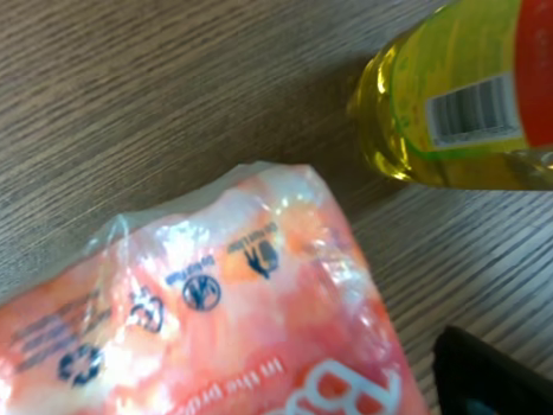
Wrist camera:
### Sighting down the gripper, is the barcode label at (473, 114) within 2 inches of that line?
No

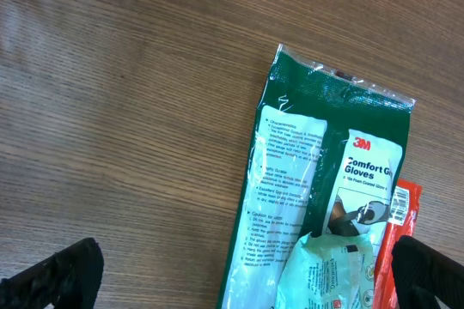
### Sighting down the gripper, is the barcode label at (400, 196) within 2 inches of that line?
No

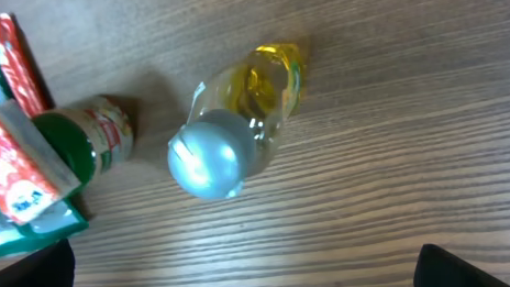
### Sighting down the gripper, is the bottle at (223, 145) within 1.1 inches of that line?
Yes

